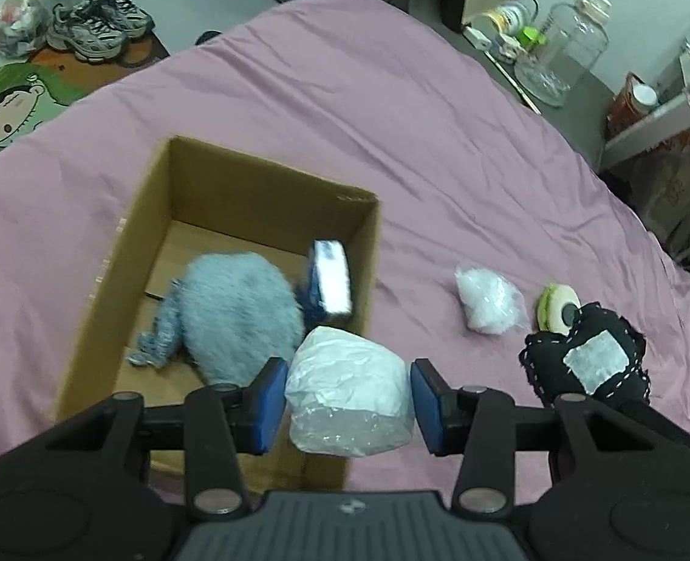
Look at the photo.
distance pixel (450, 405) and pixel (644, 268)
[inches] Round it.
~23 inches

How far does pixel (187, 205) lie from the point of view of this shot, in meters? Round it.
~0.33 meters

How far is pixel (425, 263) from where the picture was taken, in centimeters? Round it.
~41 centimeters

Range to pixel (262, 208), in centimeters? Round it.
~33 centimeters

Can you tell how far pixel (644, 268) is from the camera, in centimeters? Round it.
~53 centimeters

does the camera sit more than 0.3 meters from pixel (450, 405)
No

